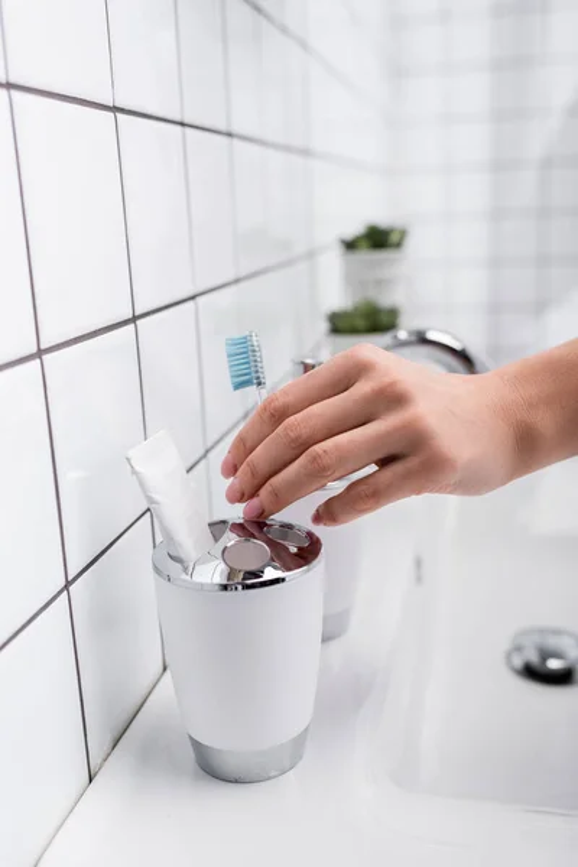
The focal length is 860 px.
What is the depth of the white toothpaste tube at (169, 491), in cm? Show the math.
Opposite edges: (144, 440), (198, 560)
Actual span across the line of sight ≈ 6.3 cm
Span in the image = √((198 − 144)² + (560 − 440)²) = 132 px
Depth = focal length × actual span / span in the image = 860 × 6.3 / 132 = 41.0 cm
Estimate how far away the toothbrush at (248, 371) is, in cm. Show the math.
Opposite edges: (248, 332), (258, 402)
Actual span across the line of sight ≈ 4.0 cm
Span in the image = √((258 − 248)² + (402 − 332)²) = 71 px
Depth = focal length × actual span / span in the image = 860 × 4.0 / 71 = 48.5 cm
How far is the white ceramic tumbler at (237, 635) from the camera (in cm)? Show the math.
Opposite edges: (237, 520), (237, 783)
Actual span across the line of sight ≈ 12.5 cm
Span in the image = 783 − 520 = 263 px
Depth = focal length × actual span / span in the image = 860 × 12.5 / 263 = 40.9 cm
